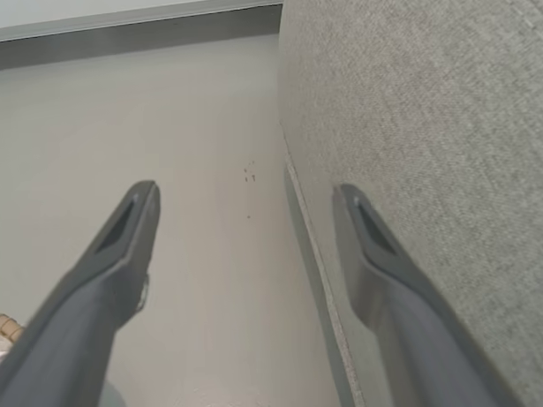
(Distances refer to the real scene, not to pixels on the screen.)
Estimate the distance that separates the spot at pixel (x=411, y=0) and the spot at pixel (x=130, y=259). 5.8 inches
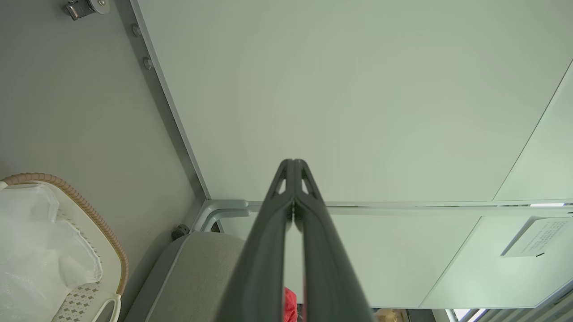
Estimate the distance that separates the spot at pixel (x=151, y=117) and the spot at pixel (x=159, y=74). 5.6 inches
